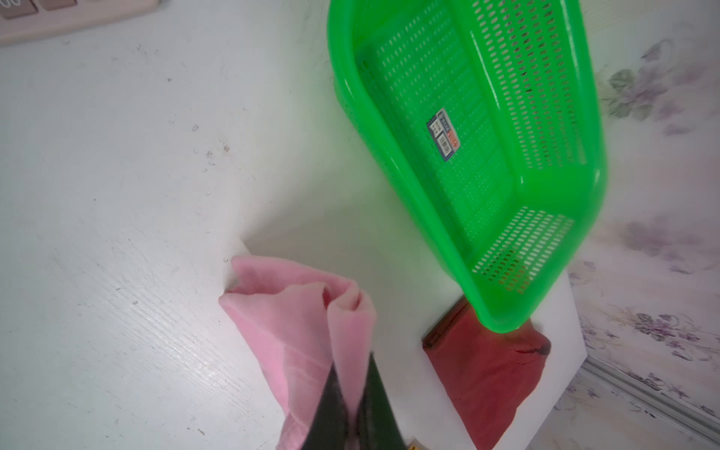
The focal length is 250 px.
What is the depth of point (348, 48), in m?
0.168
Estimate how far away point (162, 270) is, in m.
0.223
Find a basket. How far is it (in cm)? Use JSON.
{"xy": [466, 88], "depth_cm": 33.1}
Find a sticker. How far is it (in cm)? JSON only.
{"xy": [443, 133], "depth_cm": 32.5}
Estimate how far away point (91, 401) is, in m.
0.216
